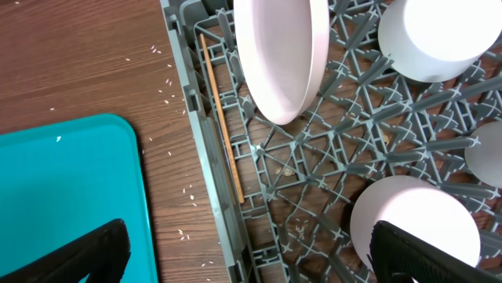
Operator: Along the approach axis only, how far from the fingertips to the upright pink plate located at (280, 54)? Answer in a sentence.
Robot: The approach depth from the fingertips to the upright pink plate located at (280, 54) is about 21.7 cm.
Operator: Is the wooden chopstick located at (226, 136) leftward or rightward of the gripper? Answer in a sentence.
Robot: Aligning the TCP with the wooden chopstick located at (226, 136) requires a shift to the left.
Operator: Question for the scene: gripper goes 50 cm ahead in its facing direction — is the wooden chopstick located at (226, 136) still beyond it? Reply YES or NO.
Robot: NO
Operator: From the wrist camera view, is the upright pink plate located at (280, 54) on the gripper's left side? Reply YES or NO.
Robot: NO
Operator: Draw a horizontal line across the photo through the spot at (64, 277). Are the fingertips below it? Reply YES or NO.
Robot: NO.
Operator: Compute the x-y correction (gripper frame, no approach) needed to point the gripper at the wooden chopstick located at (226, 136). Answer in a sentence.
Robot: Aligning the claw with the wooden chopstick located at (226, 136) in the end effector's frame takes 3.1 cm to the left and 6.4 cm down.
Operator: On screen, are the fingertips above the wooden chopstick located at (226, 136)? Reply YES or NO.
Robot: NO.
